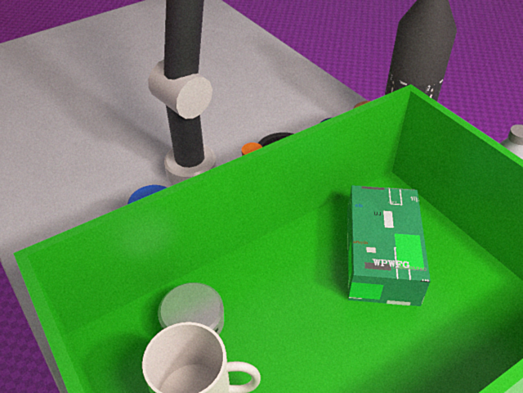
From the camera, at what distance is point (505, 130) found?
200.7 centimetres

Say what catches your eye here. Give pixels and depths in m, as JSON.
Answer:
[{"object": "can", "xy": [192, 306], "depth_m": 0.686}, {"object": "box", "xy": [386, 246], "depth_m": 0.720}]

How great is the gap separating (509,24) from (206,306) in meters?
2.50

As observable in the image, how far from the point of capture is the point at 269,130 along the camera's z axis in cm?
100.0

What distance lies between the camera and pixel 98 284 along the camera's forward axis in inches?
26.48

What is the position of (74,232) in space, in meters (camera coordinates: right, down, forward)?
(-0.214, 0.041, 0.602)

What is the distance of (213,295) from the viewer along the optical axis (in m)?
0.70

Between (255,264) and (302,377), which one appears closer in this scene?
(302,377)

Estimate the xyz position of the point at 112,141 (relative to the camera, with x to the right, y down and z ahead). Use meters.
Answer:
(-0.279, -0.103, 0.981)

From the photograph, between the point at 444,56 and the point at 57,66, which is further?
the point at 57,66

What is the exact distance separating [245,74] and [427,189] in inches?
19.21

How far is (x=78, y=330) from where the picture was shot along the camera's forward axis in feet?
2.30

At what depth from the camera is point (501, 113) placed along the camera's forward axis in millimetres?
2083

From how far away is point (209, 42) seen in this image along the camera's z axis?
1232mm

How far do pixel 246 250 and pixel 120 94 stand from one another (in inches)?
19.41

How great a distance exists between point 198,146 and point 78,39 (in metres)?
0.59

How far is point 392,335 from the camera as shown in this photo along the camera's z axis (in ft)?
2.28

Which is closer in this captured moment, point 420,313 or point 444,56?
point 420,313
